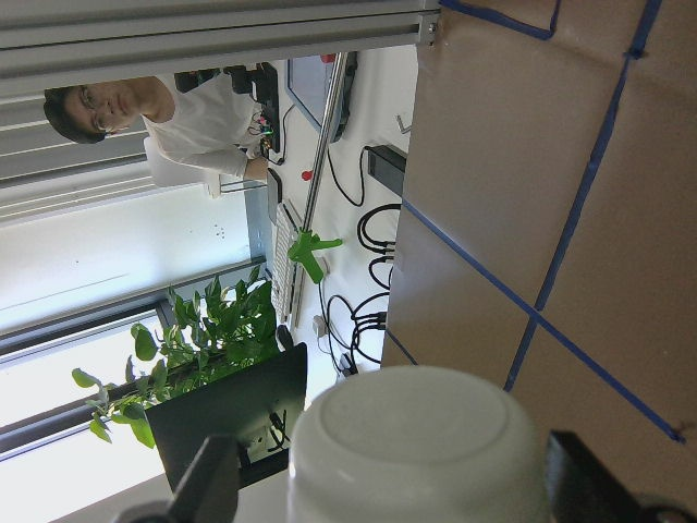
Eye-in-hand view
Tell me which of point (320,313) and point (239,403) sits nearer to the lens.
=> Comparing how far point (320,313) and point (239,403) are from the camera, the nearer is point (239,403).
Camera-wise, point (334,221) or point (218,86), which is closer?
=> In the comparison between point (334,221) and point (218,86), the closer to the camera is point (334,221).
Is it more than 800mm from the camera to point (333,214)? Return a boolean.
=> true
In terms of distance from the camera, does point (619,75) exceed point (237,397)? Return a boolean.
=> false
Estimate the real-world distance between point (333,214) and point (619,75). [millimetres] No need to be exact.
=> As the crow flies, point (333,214) to point (619,75) is 710mm.
